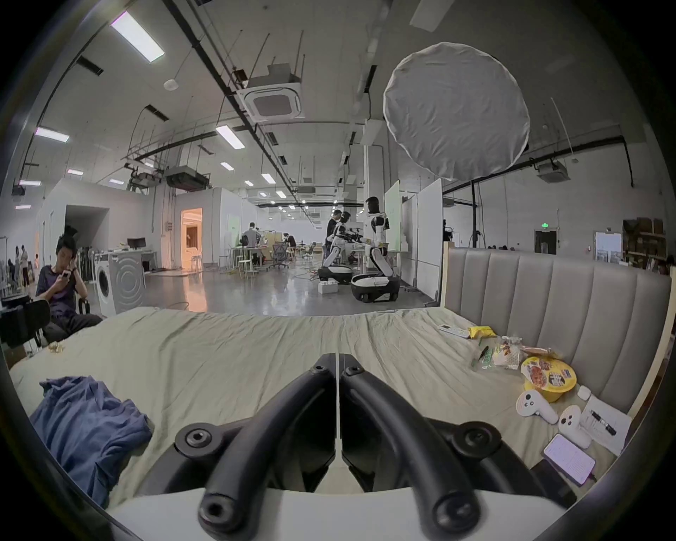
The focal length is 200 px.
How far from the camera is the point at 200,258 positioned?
575.1 cm

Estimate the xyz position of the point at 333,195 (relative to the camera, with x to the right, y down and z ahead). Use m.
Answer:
(-0.173, -2.967, 7.511)

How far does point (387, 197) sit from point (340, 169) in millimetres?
3710

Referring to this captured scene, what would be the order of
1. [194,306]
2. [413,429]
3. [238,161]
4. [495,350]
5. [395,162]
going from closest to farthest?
1. [413,429]
2. [495,350]
3. [194,306]
4. [395,162]
5. [238,161]

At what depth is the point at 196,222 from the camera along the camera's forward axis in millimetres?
6029

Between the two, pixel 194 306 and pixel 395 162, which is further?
pixel 395 162

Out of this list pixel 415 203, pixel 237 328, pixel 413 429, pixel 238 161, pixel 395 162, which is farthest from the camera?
pixel 238 161

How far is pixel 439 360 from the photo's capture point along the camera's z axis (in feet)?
1.767

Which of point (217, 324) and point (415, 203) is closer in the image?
point (217, 324)

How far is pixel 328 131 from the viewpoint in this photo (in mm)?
5762

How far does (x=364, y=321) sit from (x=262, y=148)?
18.480ft

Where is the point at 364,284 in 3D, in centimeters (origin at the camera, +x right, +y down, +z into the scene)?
(37.9, 19.5, 282.6)

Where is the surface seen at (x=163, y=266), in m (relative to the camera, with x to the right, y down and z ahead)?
(-6.066, -0.161, 5.196)

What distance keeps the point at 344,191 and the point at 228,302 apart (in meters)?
6.033

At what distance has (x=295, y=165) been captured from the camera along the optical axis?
7.354 meters

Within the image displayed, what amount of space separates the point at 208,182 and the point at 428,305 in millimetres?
7869

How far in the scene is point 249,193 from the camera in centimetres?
723.9

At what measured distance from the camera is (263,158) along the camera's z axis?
6.158 metres

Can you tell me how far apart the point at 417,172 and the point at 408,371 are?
757.7 centimetres

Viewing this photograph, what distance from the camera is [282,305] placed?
2.848 meters

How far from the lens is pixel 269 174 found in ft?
22.124

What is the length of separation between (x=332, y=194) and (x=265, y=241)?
320.0 centimetres

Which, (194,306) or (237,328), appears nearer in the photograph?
(237,328)
